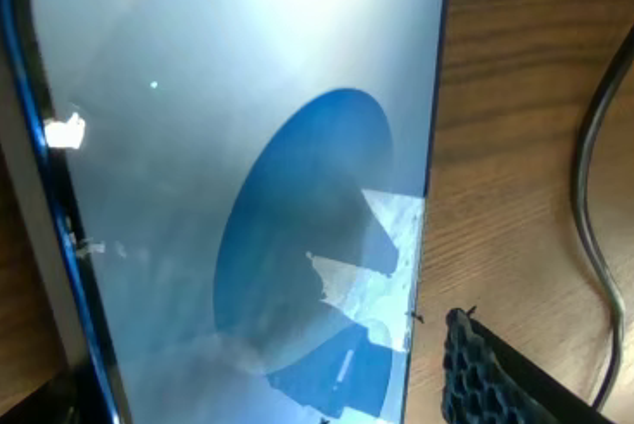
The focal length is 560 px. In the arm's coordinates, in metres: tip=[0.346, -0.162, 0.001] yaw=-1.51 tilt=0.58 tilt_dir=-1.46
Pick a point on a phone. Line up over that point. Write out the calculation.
Phone: pixel (206, 4)
Spot straight below the gripper: (283, 336)
Offset right in the picture ≈ -0.012 m
Offset up in the picture ≈ 0.059 m
Picture right, in the arm's axes = (cos(yaw), sin(yaw)) = (cos(-1.51), sin(-1.51)) = (0.061, -0.998)
Picture up, in the arm's axes = (-sin(yaw), cos(yaw)) = (0.998, 0.061)
Move = offset right · picture right + offset up · picture up = -0.012 · (0.061, -0.998) + 0.059 · (0.998, 0.061) = (0.058, 0.016) m
New position = tip + move = (0.346, -0.162) + (0.058, 0.016) = (0.404, -0.146) m
Distance to move = √(0.058² + 0.016²) = 0.060 m
Lined up already (within 0.02 m)? 0.060 ≥ 0.02, so no
